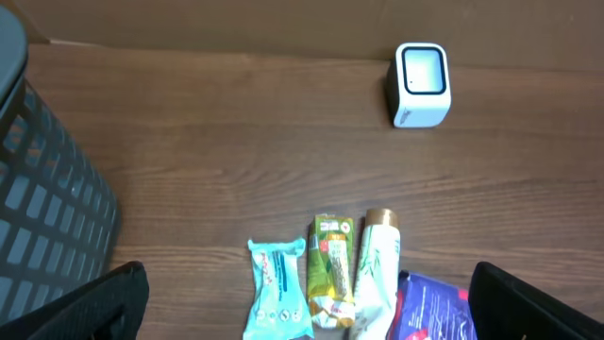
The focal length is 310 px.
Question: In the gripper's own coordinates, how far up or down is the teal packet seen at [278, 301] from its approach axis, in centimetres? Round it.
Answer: Move 24cm down.

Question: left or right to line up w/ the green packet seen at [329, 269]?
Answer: My answer: right.

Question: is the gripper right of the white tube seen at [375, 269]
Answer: No

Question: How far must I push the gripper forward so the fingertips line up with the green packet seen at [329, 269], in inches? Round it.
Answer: 9in in the pointing direction.

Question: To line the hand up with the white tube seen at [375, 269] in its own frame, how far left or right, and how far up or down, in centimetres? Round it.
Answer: Move the gripper 9cm right and 21cm down.

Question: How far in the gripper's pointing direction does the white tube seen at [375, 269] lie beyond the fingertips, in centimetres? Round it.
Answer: The white tube seen at [375, 269] is 22cm ahead.

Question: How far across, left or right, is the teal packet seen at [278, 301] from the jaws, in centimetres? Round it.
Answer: That's 3cm left.

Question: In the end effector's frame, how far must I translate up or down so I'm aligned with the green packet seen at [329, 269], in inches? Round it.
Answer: You'd move 8in down.

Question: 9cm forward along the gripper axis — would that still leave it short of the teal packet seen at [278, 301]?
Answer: Yes

